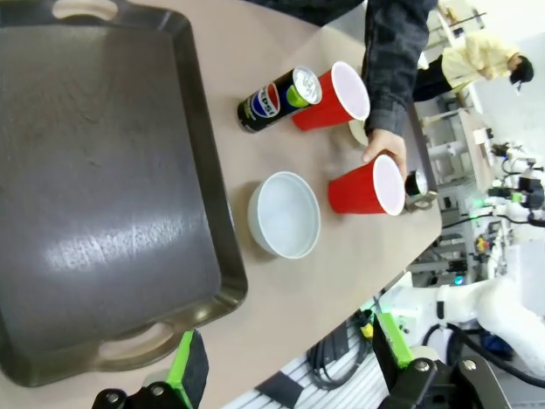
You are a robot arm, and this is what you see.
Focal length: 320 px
**Question:** What's the distance from my viewpoint to the spot at column 159, row 336? Give it in inches. No need to be exact. Just the number.
**Answer:** 13

**Question:** Distance of the spot at column 182, row 100 relative to the spot at column 345, row 232? Give it in inches. No need to be exact. Just the number.
**Answer:** 15

**Question:** Camera distance of the spot at column 233, row 209? Give it in inches. No need to be exact. Just the number.
**Answer:** 17

